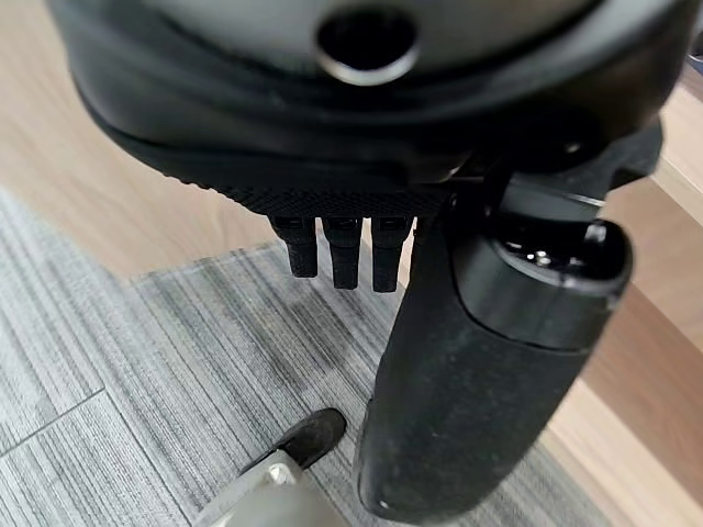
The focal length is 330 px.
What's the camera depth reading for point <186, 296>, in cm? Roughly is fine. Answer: approximately 60 cm
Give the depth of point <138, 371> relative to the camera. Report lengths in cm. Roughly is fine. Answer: approximately 55 cm
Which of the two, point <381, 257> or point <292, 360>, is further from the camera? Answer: point <292, 360>
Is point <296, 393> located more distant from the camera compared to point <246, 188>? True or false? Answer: true
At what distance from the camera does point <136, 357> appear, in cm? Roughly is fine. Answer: approximately 56 cm
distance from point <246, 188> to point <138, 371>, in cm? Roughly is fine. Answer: approximately 62 cm
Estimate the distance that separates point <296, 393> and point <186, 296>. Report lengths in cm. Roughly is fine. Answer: approximately 26 cm
